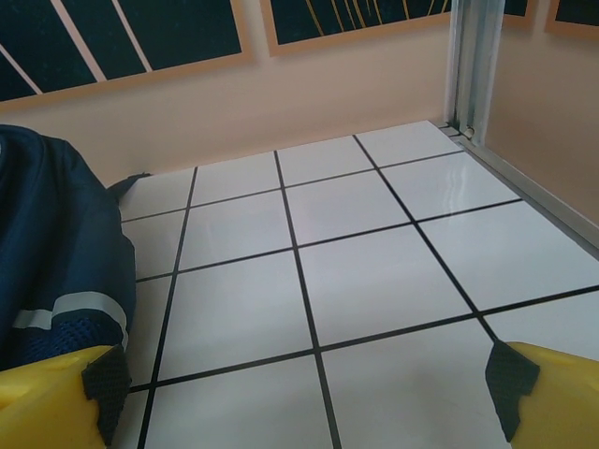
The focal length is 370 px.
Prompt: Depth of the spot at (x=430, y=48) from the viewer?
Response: Estimated at 45.2 cm.

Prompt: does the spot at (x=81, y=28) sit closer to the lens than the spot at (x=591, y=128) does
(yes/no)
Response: no

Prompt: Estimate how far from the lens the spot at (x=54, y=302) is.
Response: Somewhere near 18.7 cm.

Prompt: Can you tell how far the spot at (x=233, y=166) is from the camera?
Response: Around 44.3 cm.

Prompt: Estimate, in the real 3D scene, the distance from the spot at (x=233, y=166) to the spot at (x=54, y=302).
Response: About 28.3 cm.

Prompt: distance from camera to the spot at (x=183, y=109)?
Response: That's 44.9 cm.

